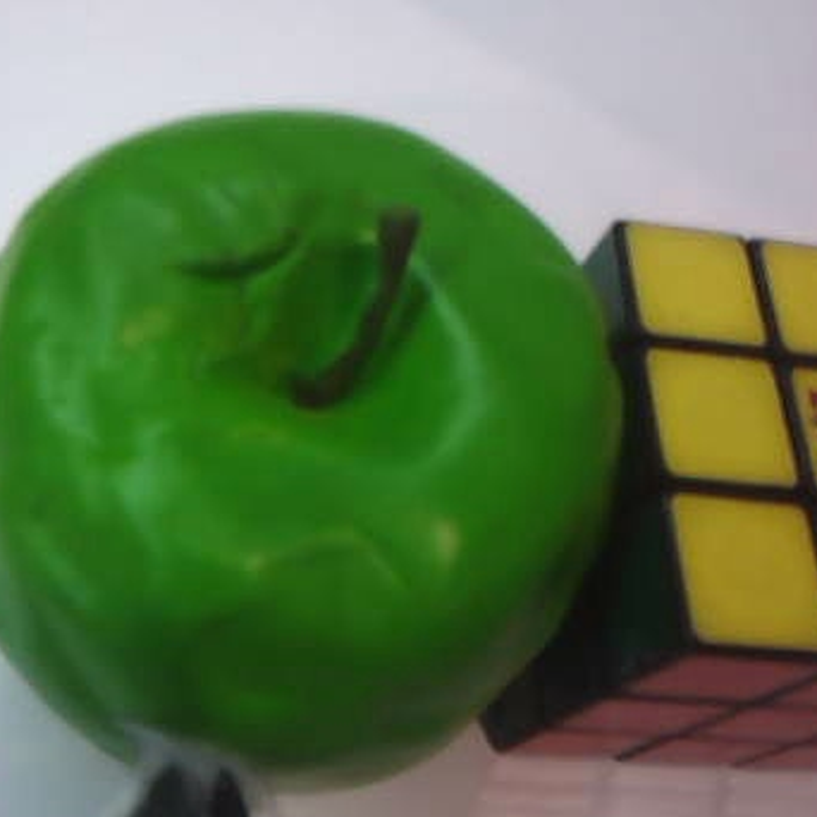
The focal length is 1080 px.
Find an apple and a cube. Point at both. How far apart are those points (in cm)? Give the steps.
Apple: pixel (280, 404), depth ≈ 10.8 cm
Cube: pixel (811, 596), depth ≈ 11.9 cm
Offset across the image ≈ 6.1 cm
Depth offset = 11.9 - 10.8 = 1.1 cm
Distance = √(offset across the image² + depth offset²) = √(6.1² + 1.1²) = 6.2 cm
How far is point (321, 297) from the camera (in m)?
0.111
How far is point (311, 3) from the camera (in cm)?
22.9
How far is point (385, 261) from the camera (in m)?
0.106
